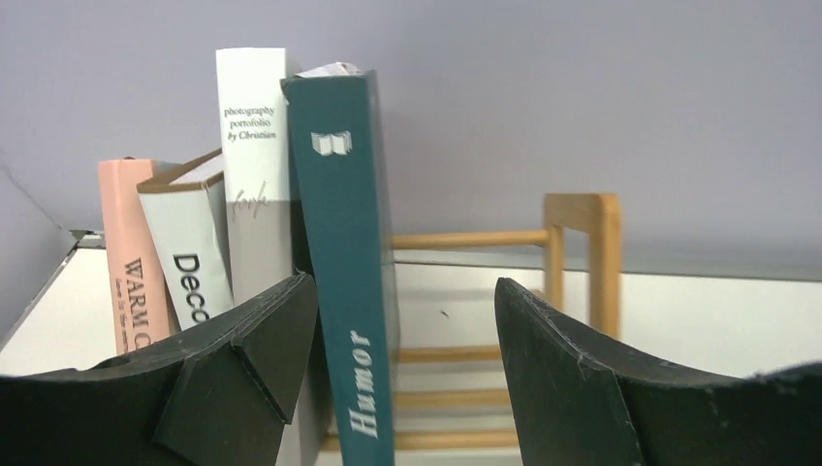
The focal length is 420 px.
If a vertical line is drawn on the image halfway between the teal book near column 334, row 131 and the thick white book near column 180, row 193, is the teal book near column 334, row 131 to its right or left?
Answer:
Right
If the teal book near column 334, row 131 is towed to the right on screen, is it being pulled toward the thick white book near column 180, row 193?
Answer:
No
